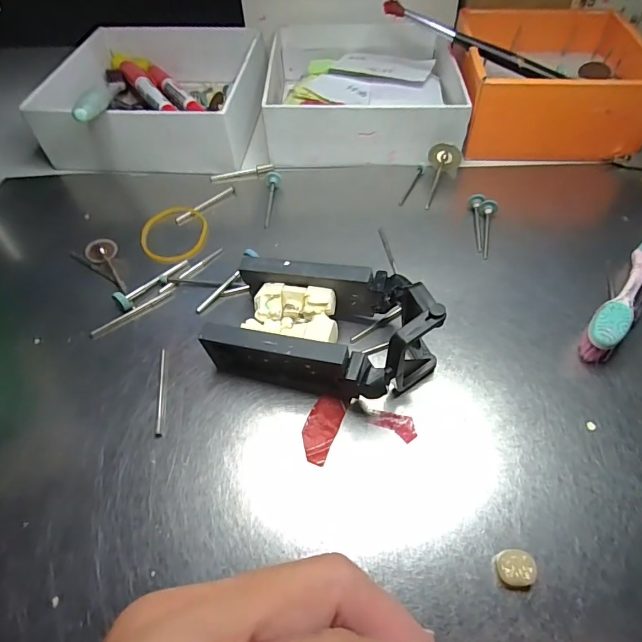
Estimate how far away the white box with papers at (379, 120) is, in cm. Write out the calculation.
Edge pixels: (261, 103), (471, 103)
Actual size ≈ 15.5 cm
Size in the image = 471 - 261 = 210 px
Focal length ≈ 430 px
Depth = focal length * actual size / size in the image = 430 * 15.5 / 210 = 31.7 cm
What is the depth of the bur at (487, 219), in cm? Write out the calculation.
Edge pixels: (494, 200), (482, 257)
Actual size ≈ 3.4 cm
Size in the image = sqrt((494 - 482)^2 + (257 - 200)^2) = 58 px
Depth = focal length * actual size / size in the image = 430 * 3.4 / 58 = 25.2 cm
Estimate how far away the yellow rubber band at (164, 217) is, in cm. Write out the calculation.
Edge pixels: (140, 234), (208, 234)
Actual size ≈ 4.0 cm
Size in the image = 208 - 140 = 68 px
Depth = focal length * actual size / size in the image = 430 * 4.0 / 68 = 25.3 cm
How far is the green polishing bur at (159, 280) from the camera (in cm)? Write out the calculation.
Edge pixels: (113, 299), (187, 265)
Actual size ≈ 4.3 cm
Size in the image = sqrt((187 - 113)^2 + (299 - 265)^2) = 81 px
Depth = focal length * actual size / size in the image = 430 * 4.3 / 81 = 22.8 cm
